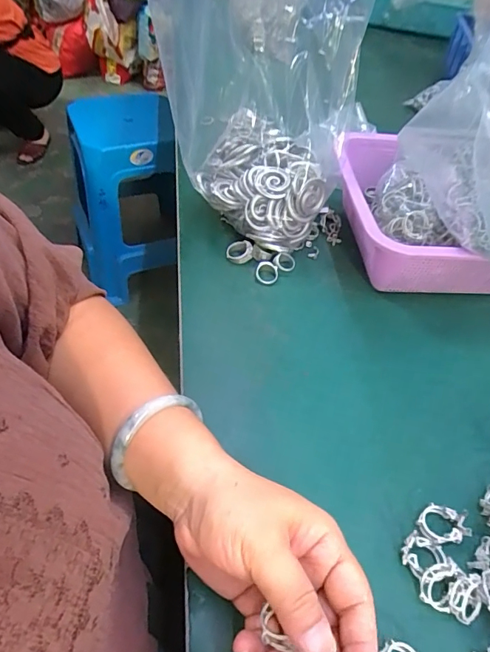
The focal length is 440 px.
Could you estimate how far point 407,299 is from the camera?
46.8 cm

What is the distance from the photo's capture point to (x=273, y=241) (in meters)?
0.463

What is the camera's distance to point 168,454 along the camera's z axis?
0.811 ft

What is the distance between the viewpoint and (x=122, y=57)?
215.4cm

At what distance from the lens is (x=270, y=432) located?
34.3 cm

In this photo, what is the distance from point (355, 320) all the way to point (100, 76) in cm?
237.4

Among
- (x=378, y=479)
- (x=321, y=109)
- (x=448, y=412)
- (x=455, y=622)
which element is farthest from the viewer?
(x=321, y=109)

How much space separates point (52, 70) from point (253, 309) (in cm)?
176.2

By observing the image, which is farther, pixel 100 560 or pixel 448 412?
pixel 448 412

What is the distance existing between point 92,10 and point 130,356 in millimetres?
2291

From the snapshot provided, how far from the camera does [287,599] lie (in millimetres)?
192

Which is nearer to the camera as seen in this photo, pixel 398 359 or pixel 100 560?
pixel 100 560

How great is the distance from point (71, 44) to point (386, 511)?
2.559 metres

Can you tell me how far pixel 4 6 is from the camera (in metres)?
1.526

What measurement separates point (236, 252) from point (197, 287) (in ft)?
0.209

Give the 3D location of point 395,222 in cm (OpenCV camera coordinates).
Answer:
(15.3, -10.4, 44.2)

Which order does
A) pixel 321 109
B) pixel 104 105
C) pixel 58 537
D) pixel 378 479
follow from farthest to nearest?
pixel 104 105 → pixel 321 109 → pixel 378 479 → pixel 58 537

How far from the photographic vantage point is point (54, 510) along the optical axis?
0.184 m

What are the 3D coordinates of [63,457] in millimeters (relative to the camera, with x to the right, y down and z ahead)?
(-83, 61, 200)

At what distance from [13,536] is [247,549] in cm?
10.0

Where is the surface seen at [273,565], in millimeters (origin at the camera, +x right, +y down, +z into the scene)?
(13, 111, 197)

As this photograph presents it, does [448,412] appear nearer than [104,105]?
Yes

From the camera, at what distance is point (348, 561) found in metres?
0.216
